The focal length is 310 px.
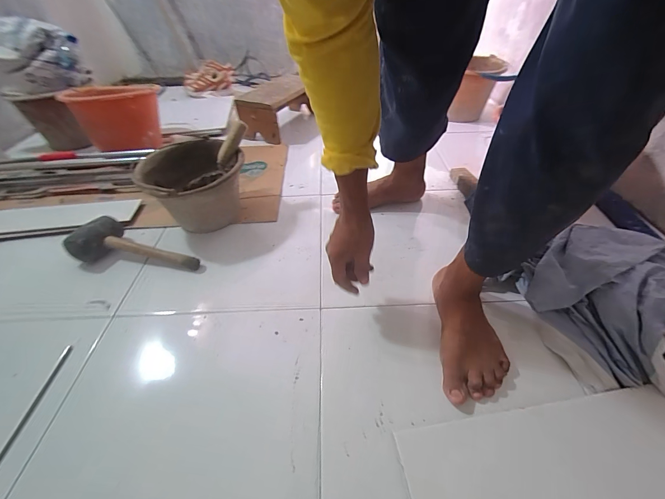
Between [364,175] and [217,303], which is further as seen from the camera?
[217,303]

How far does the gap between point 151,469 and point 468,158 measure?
4.663ft

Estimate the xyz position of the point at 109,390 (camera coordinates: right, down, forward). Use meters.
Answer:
(-0.360, 0.228, 0.506)

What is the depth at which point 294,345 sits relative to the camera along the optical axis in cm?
54.5

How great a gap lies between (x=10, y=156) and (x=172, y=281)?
1.00 meters

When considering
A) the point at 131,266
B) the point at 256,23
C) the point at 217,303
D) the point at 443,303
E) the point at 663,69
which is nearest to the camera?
the point at 663,69

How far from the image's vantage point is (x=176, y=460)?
1.464 feet

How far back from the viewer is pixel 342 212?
1.627ft

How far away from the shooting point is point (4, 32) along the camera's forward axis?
0.94 meters

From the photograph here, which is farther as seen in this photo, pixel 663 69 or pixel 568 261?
pixel 568 261

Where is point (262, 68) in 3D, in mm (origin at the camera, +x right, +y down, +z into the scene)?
(-418, -1087, 1878)

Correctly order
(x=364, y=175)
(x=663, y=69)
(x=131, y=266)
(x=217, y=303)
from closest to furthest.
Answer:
(x=663, y=69) < (x=364, y=175) < (x=217, y=303) < (x=131, y=266)

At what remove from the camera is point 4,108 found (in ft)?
3.98

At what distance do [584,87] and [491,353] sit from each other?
0.37m

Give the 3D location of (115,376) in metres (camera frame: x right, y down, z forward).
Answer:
(-0.365, 0.213, 0.526)

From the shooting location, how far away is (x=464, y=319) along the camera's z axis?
501mm

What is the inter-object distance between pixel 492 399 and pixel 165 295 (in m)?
0.62

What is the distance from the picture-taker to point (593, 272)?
1.691 ft

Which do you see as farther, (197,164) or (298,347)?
(197,164)

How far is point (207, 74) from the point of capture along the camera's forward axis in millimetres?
1565

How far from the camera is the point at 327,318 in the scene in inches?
22.95

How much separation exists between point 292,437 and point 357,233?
307mm

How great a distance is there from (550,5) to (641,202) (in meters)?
0.79
